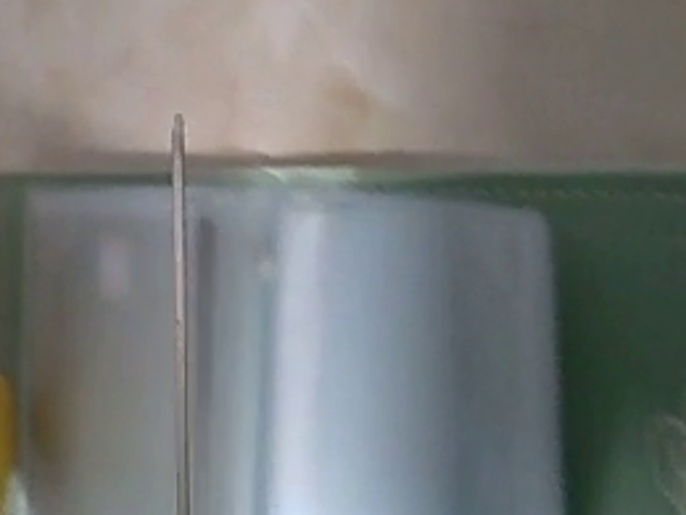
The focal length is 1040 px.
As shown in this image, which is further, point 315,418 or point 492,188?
point 315,418

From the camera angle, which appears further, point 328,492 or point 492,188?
point 328,492

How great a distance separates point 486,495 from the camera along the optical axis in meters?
0.154

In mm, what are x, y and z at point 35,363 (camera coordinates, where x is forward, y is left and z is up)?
(232, 71, -24)

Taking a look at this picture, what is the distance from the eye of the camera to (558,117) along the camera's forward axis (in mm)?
147

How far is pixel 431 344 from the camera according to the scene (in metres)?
0.160

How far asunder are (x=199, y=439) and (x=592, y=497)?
0.257ft

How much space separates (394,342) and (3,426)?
0.285ft

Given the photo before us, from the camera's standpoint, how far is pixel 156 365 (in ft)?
0.667

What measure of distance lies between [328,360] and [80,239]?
0.245ft

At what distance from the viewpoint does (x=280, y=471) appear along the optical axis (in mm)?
181

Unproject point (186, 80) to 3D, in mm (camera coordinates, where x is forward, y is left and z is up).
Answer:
(197, 30, 34)

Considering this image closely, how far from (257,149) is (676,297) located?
7.8 centimetres

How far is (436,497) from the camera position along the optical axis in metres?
0.160

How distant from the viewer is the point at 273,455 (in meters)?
0.182

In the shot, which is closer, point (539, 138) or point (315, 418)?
point (539, 138)

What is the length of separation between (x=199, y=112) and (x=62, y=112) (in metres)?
0.047

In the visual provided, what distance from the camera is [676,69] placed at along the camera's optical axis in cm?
13.6

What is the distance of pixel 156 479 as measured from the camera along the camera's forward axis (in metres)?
0.203

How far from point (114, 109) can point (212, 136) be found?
0.101ft

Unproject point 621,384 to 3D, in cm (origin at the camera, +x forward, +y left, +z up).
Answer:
(14.1, -3.5, -1.6)
